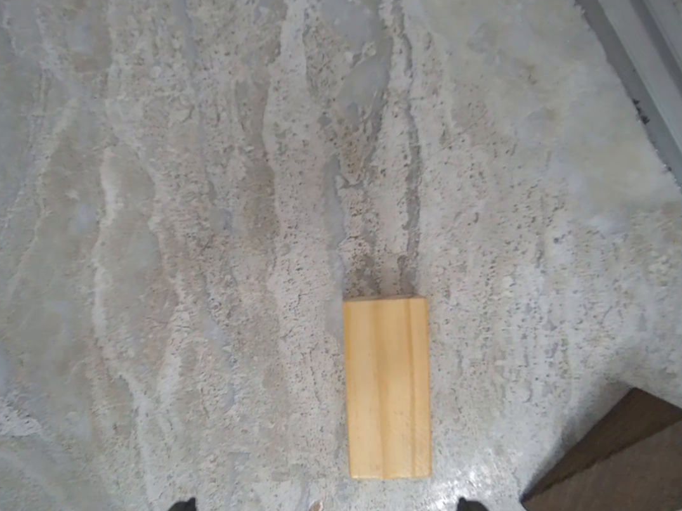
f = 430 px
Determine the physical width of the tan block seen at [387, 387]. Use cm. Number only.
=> 3.0
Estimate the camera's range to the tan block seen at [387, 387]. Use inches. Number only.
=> 6.0
